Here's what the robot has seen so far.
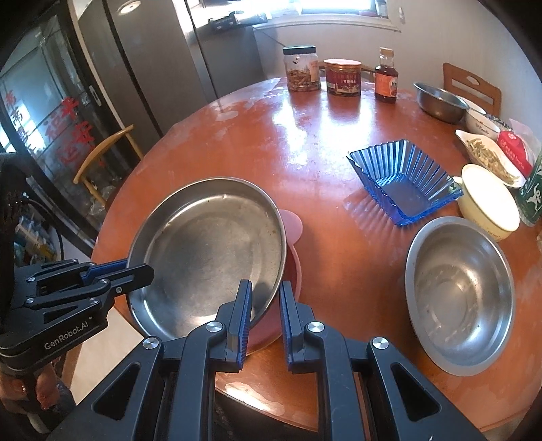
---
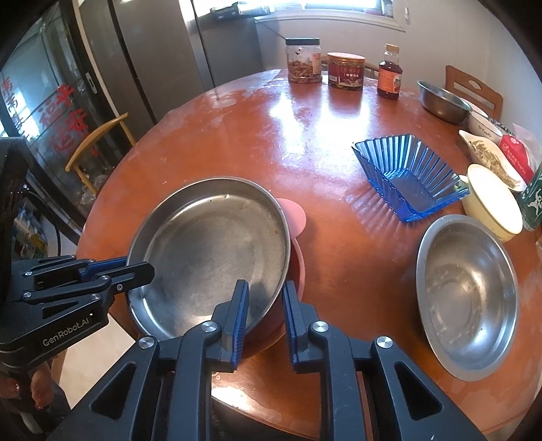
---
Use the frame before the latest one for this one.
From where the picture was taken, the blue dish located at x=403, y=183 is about 9.1 inches away.
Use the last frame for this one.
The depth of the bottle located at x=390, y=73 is 12.7 inches.
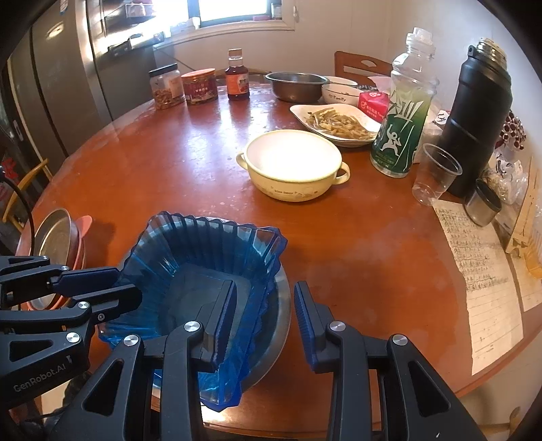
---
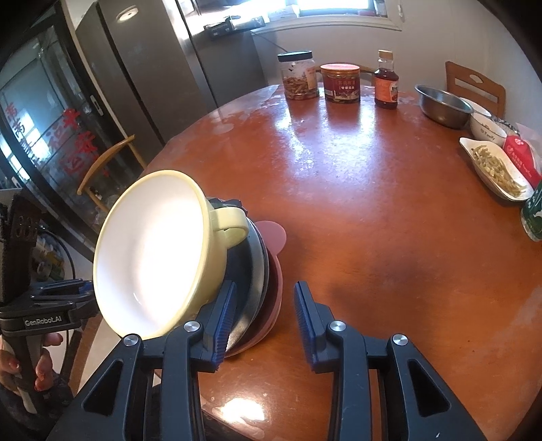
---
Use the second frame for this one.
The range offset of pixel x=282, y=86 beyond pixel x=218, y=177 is 11.3 inches.
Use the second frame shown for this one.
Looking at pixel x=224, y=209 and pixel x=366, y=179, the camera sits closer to pixel x=224, y=209.
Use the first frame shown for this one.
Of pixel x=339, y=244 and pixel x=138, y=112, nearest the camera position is pixel x=339, y=244.
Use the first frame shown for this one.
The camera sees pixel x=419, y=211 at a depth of 8.0 inches.
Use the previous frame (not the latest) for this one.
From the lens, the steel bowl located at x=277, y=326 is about 4.7 inches away.
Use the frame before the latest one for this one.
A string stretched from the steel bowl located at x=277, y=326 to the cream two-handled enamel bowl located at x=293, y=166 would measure 8.0 inches.
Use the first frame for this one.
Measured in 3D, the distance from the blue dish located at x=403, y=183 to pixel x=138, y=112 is 57.6 inches.
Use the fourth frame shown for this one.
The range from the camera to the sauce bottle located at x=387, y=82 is 12.7 inches.
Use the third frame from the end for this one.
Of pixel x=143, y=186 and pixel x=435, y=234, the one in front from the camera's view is pixel x=435, y=234.
